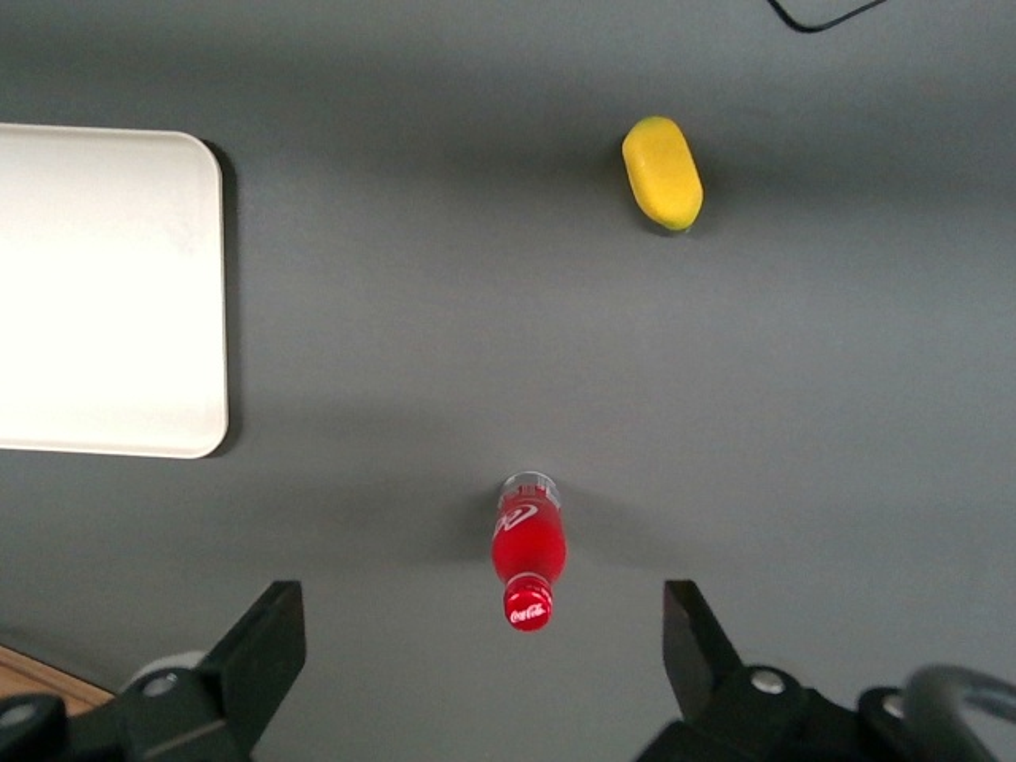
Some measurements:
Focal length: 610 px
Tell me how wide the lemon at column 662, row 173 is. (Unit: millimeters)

around 48 millimeters

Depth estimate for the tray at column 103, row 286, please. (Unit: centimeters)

around 50.7 centimeters

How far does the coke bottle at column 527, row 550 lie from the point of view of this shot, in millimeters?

around 392 millimeters

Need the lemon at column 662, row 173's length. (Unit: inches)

around 3.4 inches

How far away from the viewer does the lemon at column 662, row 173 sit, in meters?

around 0.442 meters

